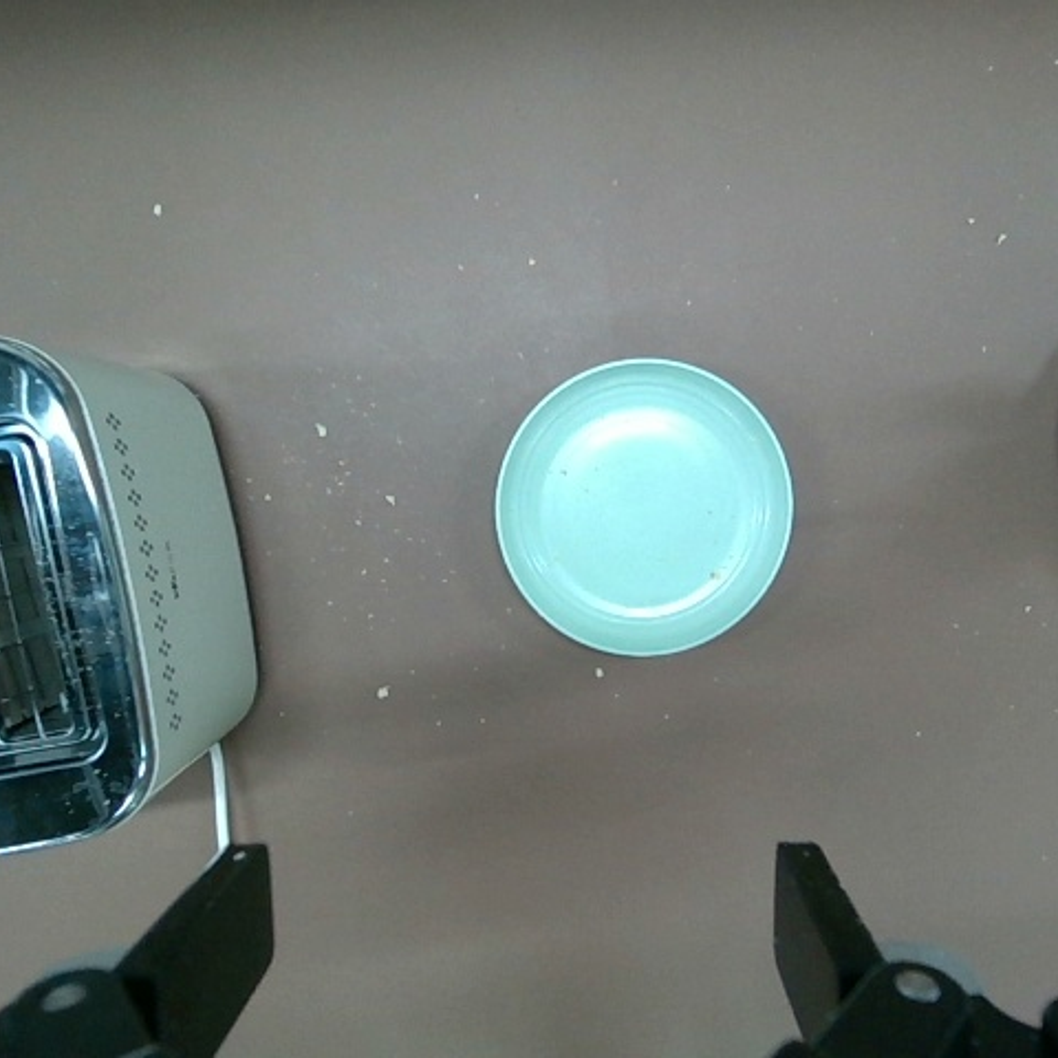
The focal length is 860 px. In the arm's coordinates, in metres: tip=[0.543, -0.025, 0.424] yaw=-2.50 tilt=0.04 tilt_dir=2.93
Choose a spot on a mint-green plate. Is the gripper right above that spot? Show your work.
Mint-green plate: pixel (644, 497)
Where the gripper would land: (548, 555)
Offset right in the picture ≈ 0.067 m
Offset up in the picture ≈ 0.038 m
Picture right, in the arm's axes = (cos(yaw), sin(yaw)) = (cos(-2.50), sin(-2.50)) = (-0.801, -0.598)
Picture up, in the arm's axes = (-sin(yaw), cos(yaw)) = (0.598, -0.801)
Move = offset right × picture right + offset up × picture up = 0.067 × (-0.801, -0.598) + 0.038 × (0.598, -0.801) = (-0.031, -0.071) m
Target = tip + move = (0.543, -0.025) + (-0.031, -0.071) = (0.512, -0.096) m
Distance to move = √((-0.031)² + (-0.071)²) = 0.077 m
Lined up (within 0.02 m)? 0.077 ≥ 0.02, so no
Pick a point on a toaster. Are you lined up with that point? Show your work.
Toaster: pixel (56, 479)
Where the gripper would land: (548, 555)
Offset right in the picture ≈ -0.226 m
Offset up in the picture ≈ 0.067 m
Picture right, in the arm's axes = (cos(yaw), sin(yaw)) = (cos(-2.50), sin(-2.50)) = (-0.801, -0.598)
Picture up, in the arm's axes = (-sin(yaw), cos(yaw)) = (0.598, -0.801)
Move = offset right × picture right + offset up × picture up = -0.226 × (-0.801, -0.598) + 0.067 × (0.598, -0.801) = (0.221, 0.081) m
Target = tip + move = (0.543, -0.025) + (0.221, 0.081) = (0.764, 0.056) m
Distance to move = √(0.221² + 0.081²) = 0.235 m
Lined up (within 0.02 m)? 0.235 ≥ 0.02, so no
